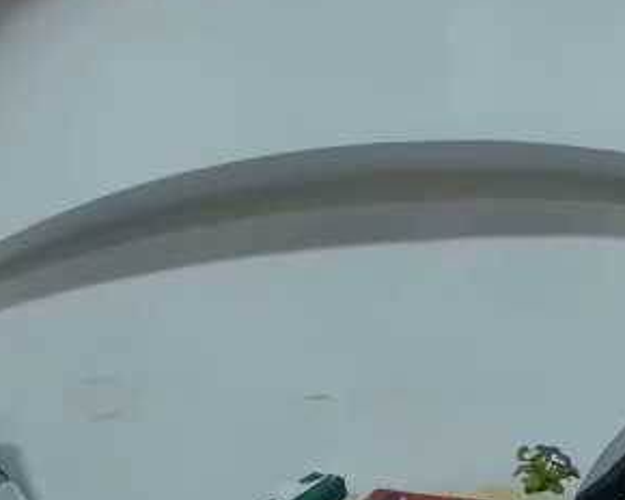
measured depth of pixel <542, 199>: 662 millimeters.
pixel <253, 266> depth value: 788 millimeters.
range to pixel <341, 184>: 775 millimeters.
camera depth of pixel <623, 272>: 570 millimeters.
